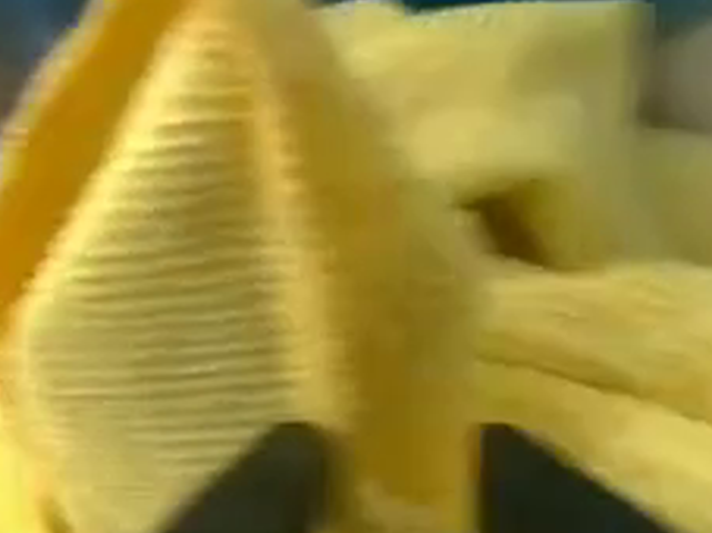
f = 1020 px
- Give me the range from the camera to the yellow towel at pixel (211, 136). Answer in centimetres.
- Approximately 10.2 cm.
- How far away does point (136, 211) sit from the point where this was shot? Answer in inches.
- Approximately 4.1 in.
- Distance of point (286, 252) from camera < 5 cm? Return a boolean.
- false
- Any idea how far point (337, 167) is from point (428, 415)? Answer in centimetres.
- Around 2.8 cm.
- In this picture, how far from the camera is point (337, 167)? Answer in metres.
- 0.103 m.
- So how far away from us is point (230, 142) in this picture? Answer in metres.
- Somewhere near 0.102 m.
